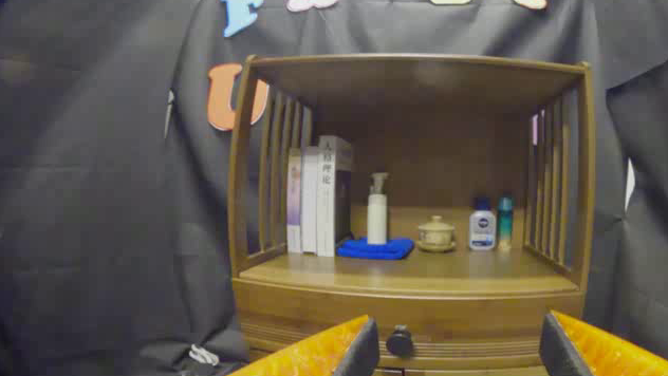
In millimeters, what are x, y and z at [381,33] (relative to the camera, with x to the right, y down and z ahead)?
(128, -651, 1134)

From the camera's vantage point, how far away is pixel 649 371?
0.055 meters

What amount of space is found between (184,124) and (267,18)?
583 mm

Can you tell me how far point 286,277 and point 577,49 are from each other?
124.8cm

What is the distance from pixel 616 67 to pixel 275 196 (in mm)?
1128

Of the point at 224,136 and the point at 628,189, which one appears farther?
the point at 224,136

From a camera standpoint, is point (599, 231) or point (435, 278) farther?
point (599, 231)

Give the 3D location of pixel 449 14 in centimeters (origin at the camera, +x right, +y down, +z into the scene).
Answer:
(37.2, -75.6, 107.0)

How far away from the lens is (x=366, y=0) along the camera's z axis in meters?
1.154

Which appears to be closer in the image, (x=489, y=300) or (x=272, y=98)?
(x=489, y=300)

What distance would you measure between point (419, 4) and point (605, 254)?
125.5 cm

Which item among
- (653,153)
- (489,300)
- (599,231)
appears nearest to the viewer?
(489,300)

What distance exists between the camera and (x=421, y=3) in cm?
110.1

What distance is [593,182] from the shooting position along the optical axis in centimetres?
36.4

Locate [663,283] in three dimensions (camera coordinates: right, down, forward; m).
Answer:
(0.837, 0.317, 0.549)

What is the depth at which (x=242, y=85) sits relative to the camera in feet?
1.752

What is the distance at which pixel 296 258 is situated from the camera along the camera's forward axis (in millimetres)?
666

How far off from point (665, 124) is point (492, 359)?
81.8 cm

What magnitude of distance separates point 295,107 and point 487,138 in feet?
1.491

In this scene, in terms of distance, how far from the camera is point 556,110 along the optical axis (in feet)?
1.646

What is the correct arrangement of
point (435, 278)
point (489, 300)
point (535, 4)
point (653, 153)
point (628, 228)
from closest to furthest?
point (489, 300), point (435, 278), point (653, 153), point (628, 228), point (535, 4)

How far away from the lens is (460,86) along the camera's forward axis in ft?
1.795

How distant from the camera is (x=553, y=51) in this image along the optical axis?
36.62 inches
